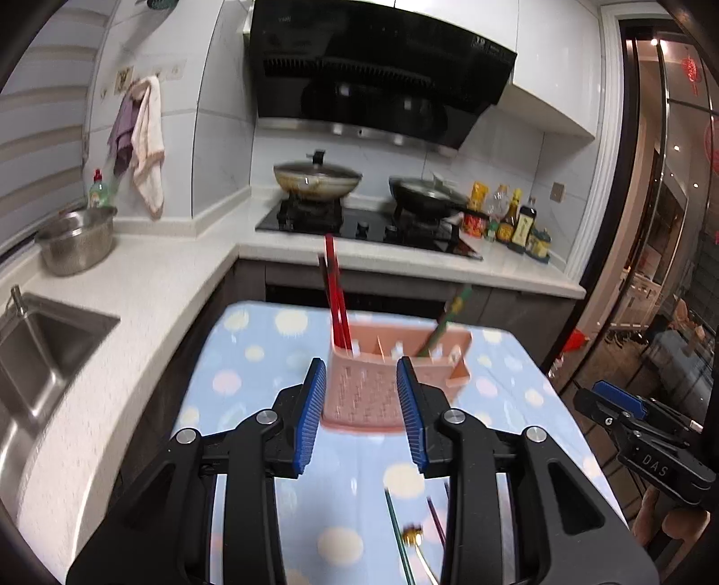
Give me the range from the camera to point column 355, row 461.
about 30.5 cm

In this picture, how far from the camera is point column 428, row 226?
about 101.0 cm

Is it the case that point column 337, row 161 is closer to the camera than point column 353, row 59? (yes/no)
no

